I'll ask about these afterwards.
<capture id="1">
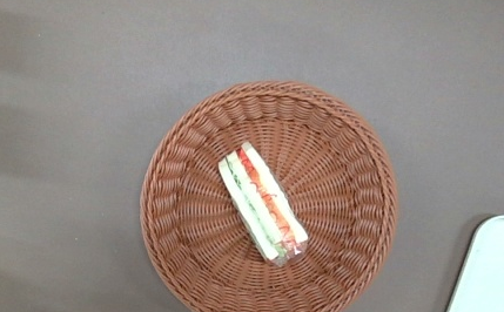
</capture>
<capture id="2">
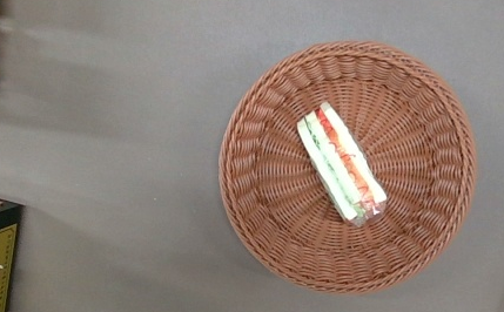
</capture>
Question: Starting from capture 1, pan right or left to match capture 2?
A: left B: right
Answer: A: left

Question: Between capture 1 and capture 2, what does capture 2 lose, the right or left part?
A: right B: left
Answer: A: right

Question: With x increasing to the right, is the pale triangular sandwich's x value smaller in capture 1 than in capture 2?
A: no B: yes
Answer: B: yes

